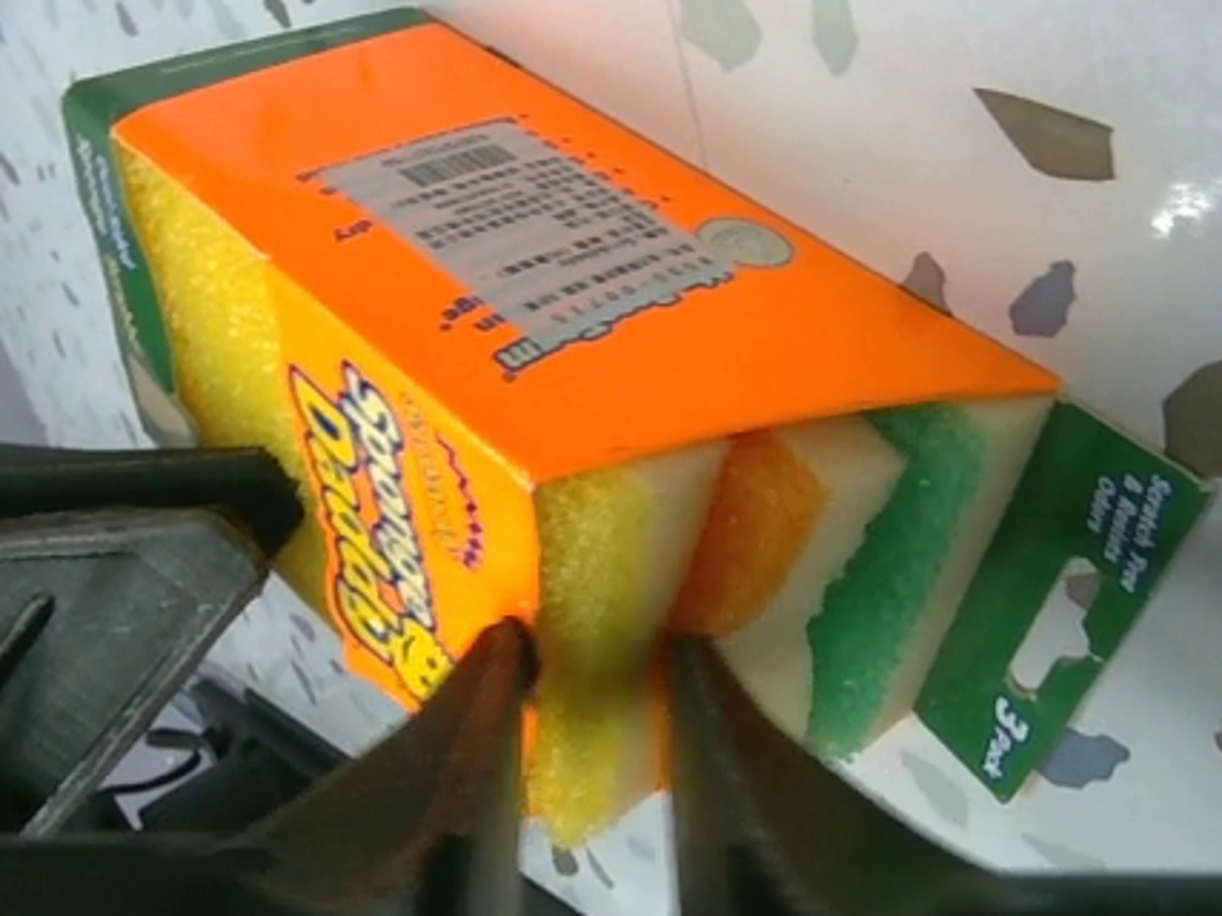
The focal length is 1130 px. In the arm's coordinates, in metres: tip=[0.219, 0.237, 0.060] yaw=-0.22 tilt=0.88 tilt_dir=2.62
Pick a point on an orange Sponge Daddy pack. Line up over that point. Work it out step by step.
Orange Sponge Daddy pack: at (570, 393)
Spot straight below the gripper: (853, 501)
Offset right in the picture ~ -0.004 m
Offset up in the picture ~ 0.038 m
Picture right, in the arm's axes = (cos(yaw), sin(yaw)) = (cos(-0.22), sin(-0.22)) = (0.976, -0.218)
Picture up, in the arm's axes = (-sin(yaw), cos(yaw)) = (0.218, 0.976)
Move = offset right * picture right + offset up * picture up = -0.004 * (0.976, -0.218) + 0.038 * (0.218, 0.976) = (0.004, 0.038) m
Target = tip + move = (0.219, 0.237) + (0.004, 0.038) = (0.223, 0.275) m
Length of the move = sqrt(0.004**2 + 0.038**2) = 0.038 m
Lined up before the move (within 0.02 m)? 0.038 >= 0.02, so no
